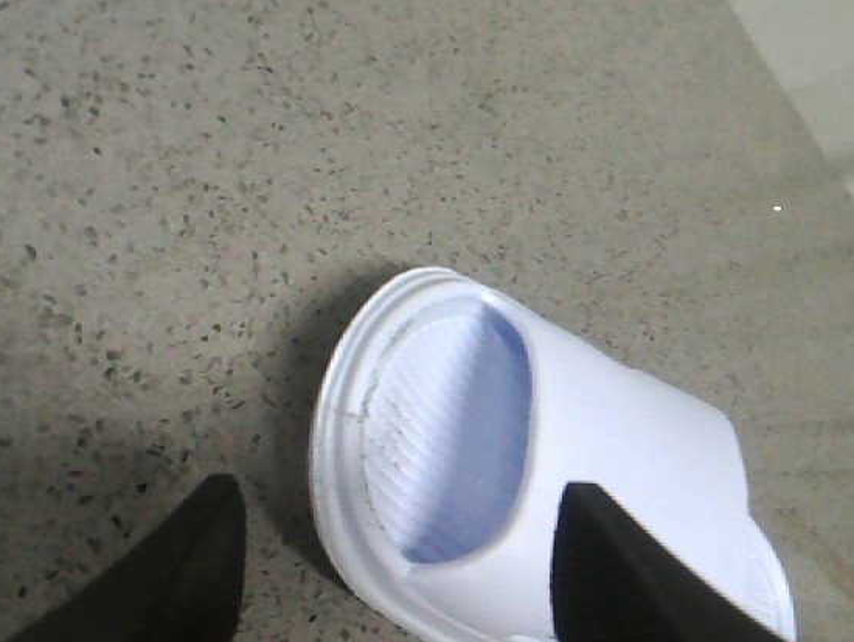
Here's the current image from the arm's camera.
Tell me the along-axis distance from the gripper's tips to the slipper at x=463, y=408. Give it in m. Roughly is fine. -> 0.09 meters
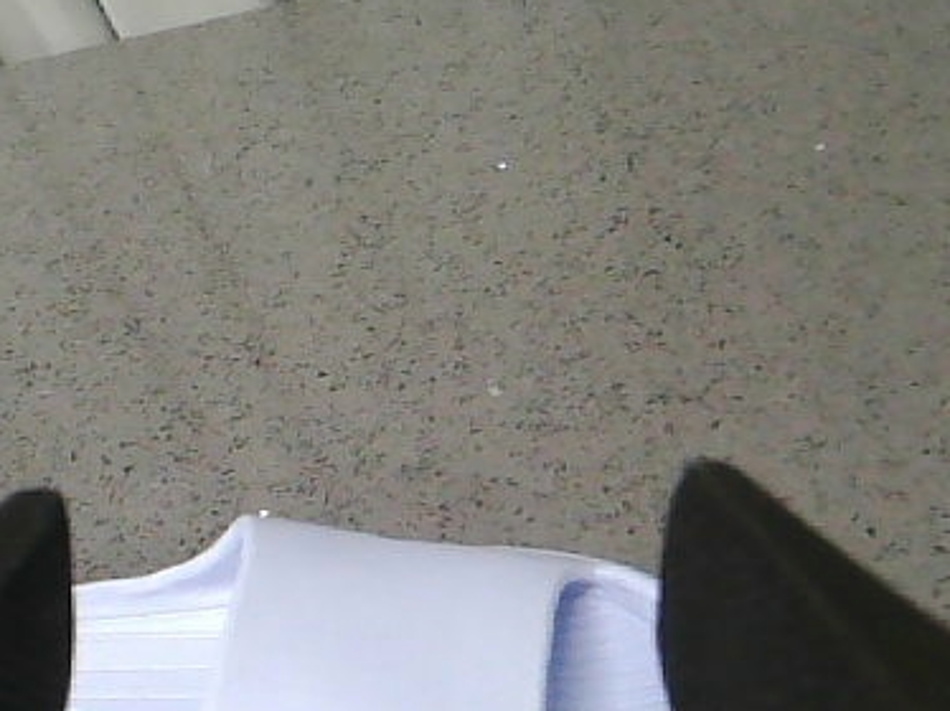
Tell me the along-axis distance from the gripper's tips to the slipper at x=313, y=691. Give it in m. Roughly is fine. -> 0.12 meters
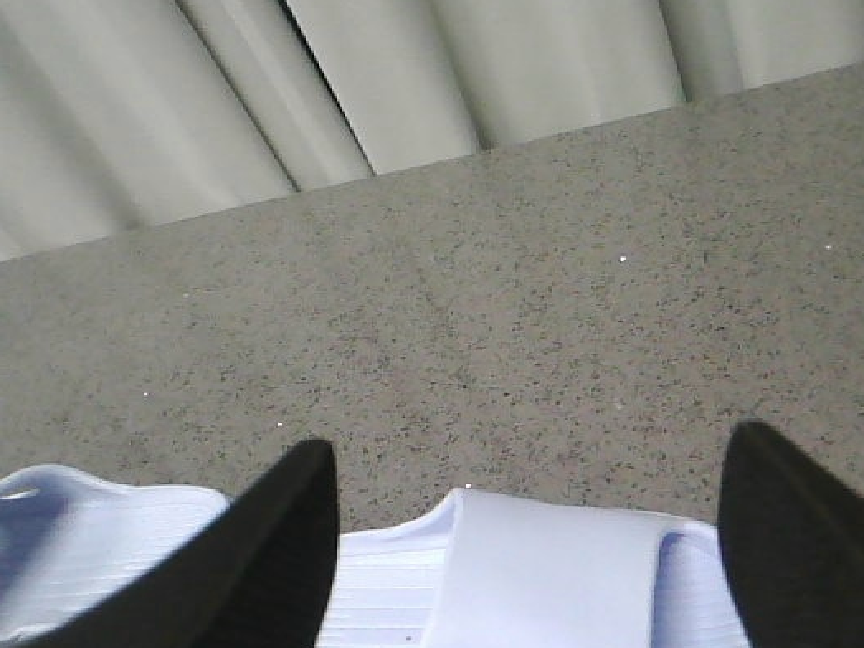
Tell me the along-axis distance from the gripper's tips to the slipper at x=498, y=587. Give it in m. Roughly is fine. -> 0.13 meters
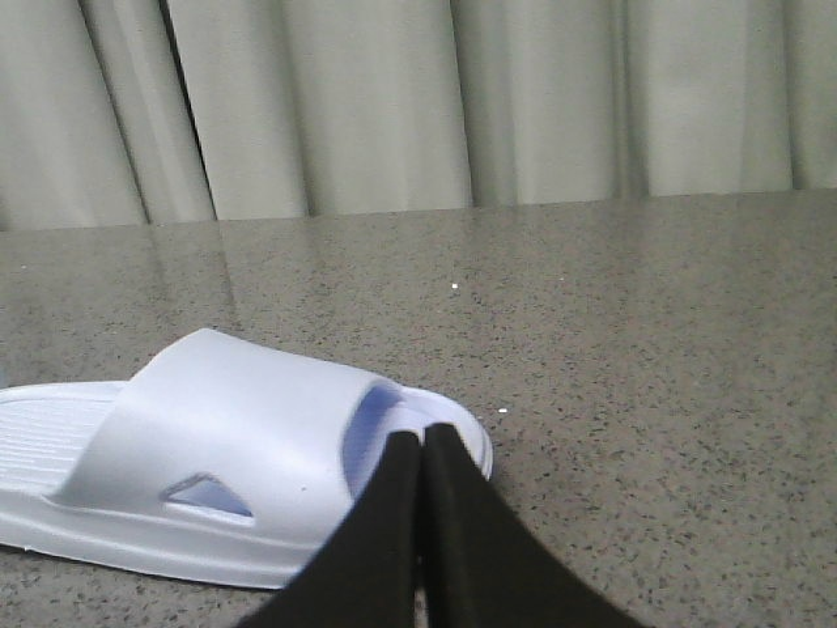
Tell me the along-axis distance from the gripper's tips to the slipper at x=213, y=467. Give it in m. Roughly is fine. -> 0.08 meters
